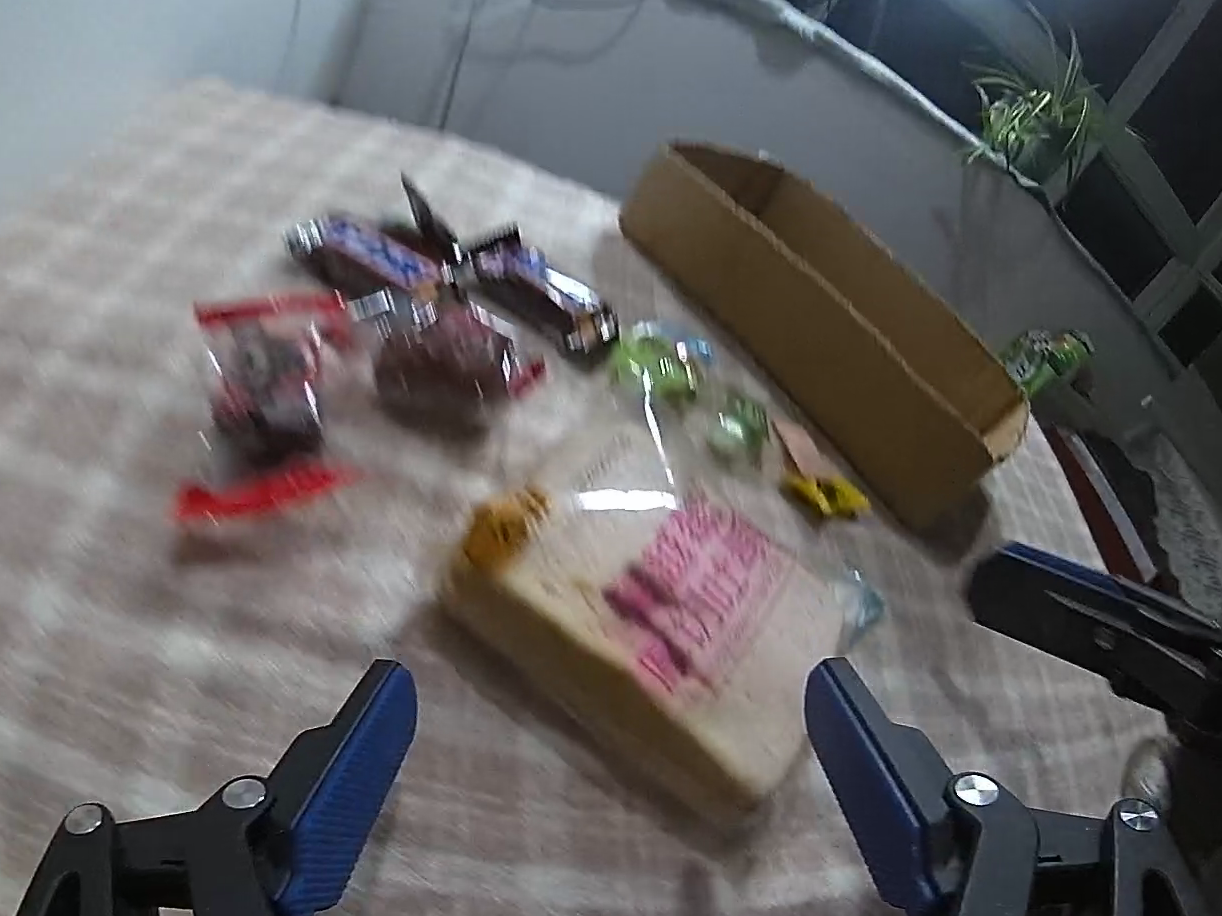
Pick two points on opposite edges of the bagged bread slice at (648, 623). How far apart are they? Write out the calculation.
True span ≈ 7.4 cm
Endpoints: (571, 712), (746, 512)
Apparent span = √((746 − 571)² + (712 − 512)²) = 266 px
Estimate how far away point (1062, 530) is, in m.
0.415
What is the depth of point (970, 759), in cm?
21.7
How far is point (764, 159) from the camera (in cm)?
39.2
